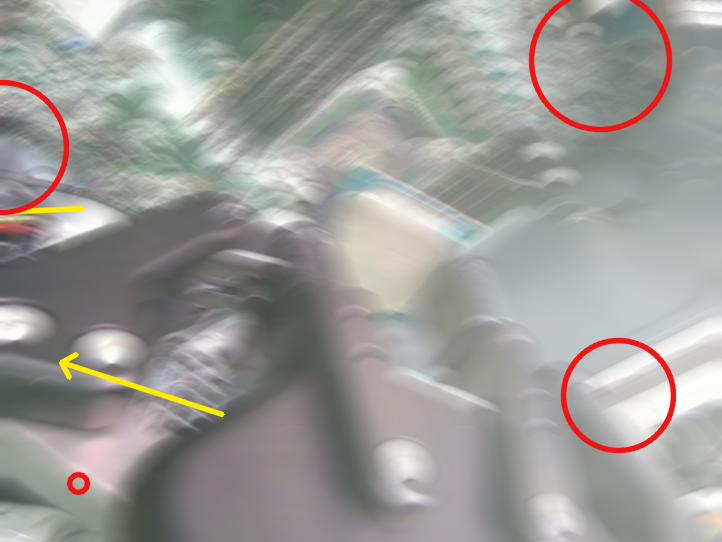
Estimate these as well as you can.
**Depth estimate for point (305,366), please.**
8.4 centimeters

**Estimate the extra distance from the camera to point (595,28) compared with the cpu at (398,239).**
9.7 centimeters

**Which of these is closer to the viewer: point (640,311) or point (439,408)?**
Point (439,408)

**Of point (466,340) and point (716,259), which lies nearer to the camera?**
Point (466,340)

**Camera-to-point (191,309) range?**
10.3 centimeters

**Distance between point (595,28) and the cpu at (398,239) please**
19.2 centimeters

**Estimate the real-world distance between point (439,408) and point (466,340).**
4.4 centimeters

